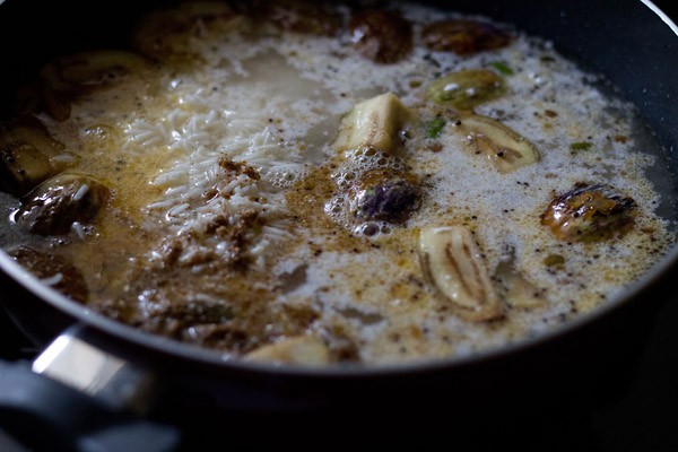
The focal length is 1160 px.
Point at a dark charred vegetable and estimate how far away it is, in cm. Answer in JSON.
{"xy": [590, 214], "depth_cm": 38.6}
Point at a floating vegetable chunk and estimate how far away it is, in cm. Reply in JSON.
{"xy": [83, 77], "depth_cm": 45.5}
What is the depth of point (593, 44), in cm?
46.3
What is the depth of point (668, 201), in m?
0.41
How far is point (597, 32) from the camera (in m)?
0.46
